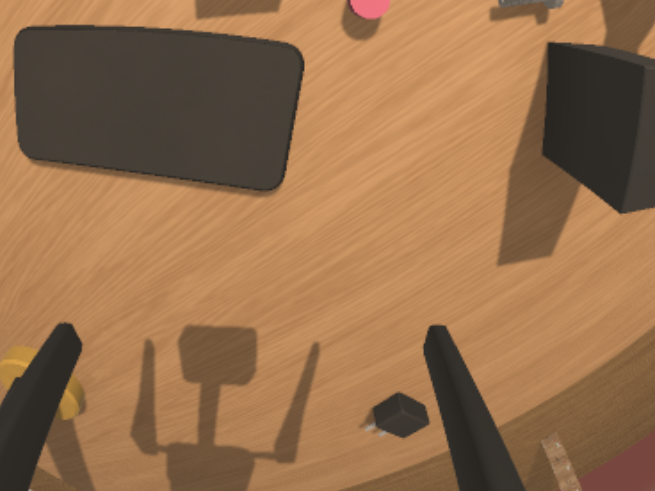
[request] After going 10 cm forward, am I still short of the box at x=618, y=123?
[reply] no
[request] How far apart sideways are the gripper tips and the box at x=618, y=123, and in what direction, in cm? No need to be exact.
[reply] right 16 cm
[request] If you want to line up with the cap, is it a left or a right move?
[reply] right
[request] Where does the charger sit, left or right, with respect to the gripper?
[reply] right
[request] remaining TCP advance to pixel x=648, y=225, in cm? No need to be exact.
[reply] 11 cm
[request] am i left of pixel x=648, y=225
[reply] yes
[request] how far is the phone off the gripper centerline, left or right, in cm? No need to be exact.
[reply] left 5 cm
